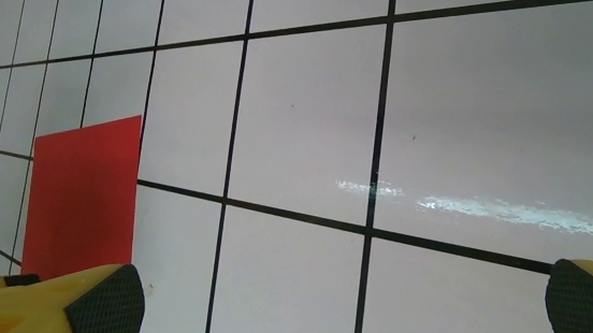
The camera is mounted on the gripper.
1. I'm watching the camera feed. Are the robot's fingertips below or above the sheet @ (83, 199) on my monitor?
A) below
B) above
A)
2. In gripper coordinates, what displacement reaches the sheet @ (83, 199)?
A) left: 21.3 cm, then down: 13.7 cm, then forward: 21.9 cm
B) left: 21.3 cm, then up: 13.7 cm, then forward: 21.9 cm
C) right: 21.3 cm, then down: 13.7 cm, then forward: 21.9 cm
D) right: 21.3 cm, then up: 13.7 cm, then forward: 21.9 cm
A)
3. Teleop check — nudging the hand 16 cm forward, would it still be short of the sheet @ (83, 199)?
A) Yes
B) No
A)
